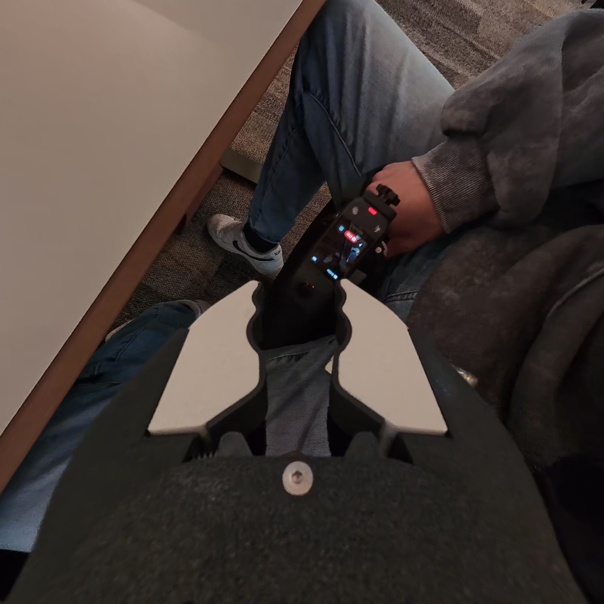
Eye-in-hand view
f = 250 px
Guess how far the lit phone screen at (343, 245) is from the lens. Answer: roughly 21.6 cm
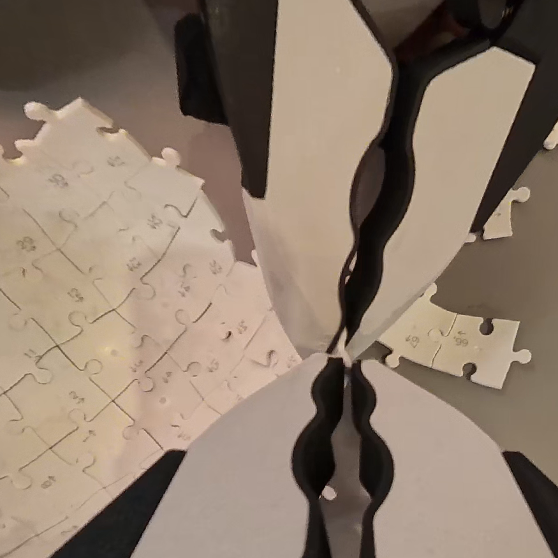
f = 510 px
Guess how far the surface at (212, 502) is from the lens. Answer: roughly 7.9 cm
